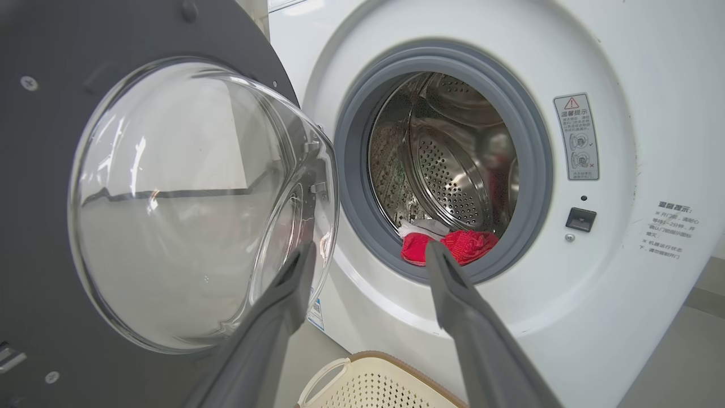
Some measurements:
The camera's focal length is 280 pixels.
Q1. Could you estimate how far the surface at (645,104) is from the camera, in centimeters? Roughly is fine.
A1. Around 21 centimeters.

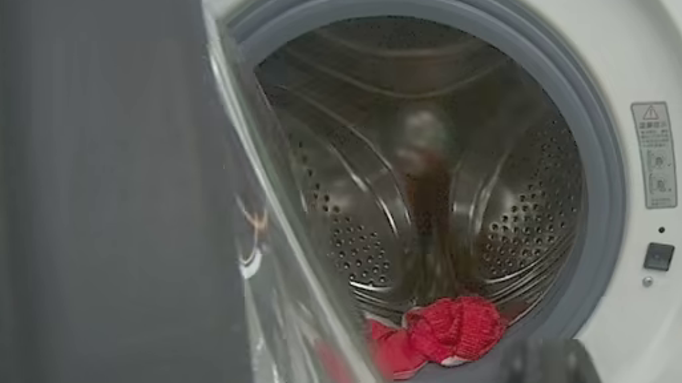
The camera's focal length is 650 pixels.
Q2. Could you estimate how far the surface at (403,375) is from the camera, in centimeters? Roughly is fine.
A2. Around 54 centimeters.

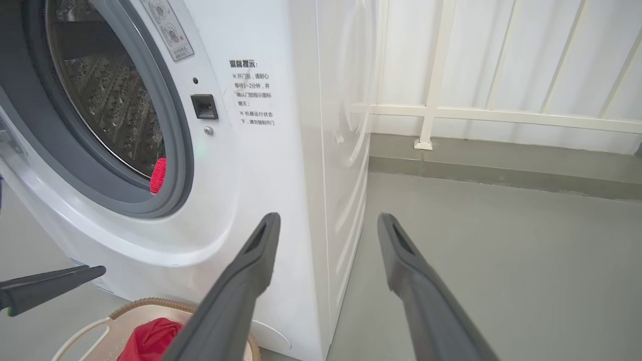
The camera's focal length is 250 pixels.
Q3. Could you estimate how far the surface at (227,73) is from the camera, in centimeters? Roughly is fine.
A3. Around 18 centimeters.

